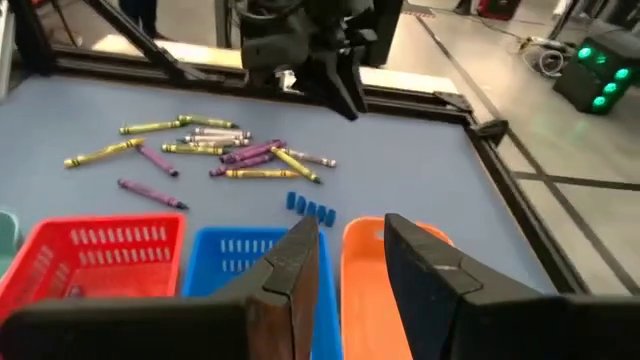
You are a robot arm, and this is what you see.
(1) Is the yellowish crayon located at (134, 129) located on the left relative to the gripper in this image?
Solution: Yes
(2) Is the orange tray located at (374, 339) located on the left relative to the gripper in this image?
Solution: No
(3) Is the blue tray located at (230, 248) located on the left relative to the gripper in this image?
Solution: Yes
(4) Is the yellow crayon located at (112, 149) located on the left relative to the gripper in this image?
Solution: Yes
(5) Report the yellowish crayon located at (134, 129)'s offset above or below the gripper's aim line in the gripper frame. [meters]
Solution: Down: 0.04 meters
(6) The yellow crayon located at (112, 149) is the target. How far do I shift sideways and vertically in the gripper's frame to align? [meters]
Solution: Left: 0.27 meters, down: 0.05 meters
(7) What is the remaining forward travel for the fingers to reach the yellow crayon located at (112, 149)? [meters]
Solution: Around 0.30 meters
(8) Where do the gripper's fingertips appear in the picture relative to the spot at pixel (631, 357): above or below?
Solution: Above
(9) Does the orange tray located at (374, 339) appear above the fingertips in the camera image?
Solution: No
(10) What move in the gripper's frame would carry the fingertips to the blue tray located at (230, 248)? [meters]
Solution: Left: 0.09 meters, down: 0.10 meters, forward: 0.16 meters
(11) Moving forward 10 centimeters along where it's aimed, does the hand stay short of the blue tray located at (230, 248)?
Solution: Yes
